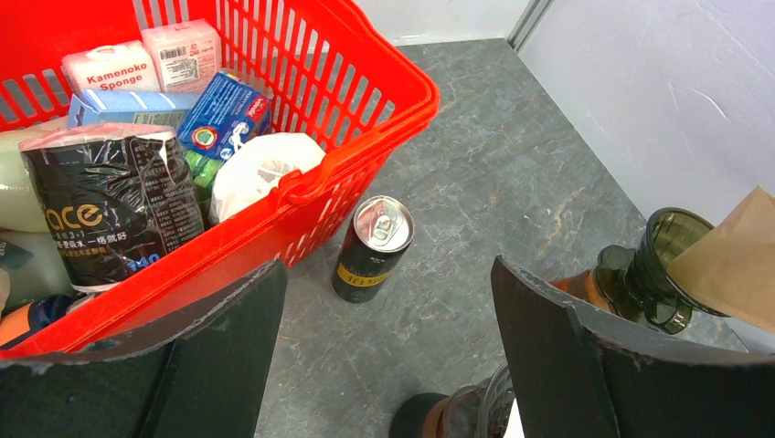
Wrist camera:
estimated width of the can at (380, 232) ... 0.05m
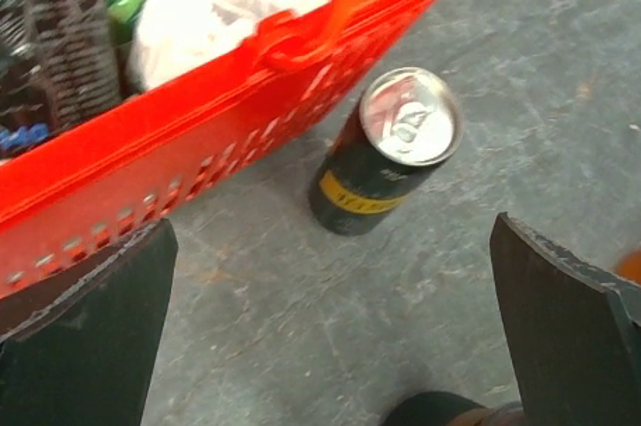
estimated width of the black can at (399, 136) ... 0.05m
